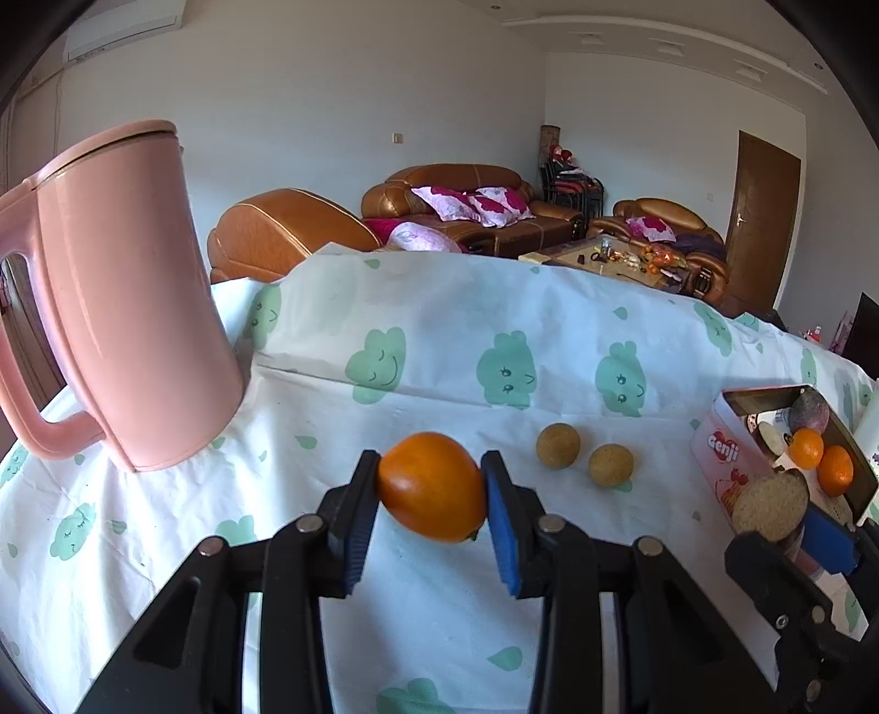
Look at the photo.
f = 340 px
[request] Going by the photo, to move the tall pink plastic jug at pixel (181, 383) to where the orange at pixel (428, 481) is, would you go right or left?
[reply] Right
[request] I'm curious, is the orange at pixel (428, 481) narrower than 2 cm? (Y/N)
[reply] N
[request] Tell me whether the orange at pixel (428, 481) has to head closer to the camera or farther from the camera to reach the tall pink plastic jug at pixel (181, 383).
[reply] Farther
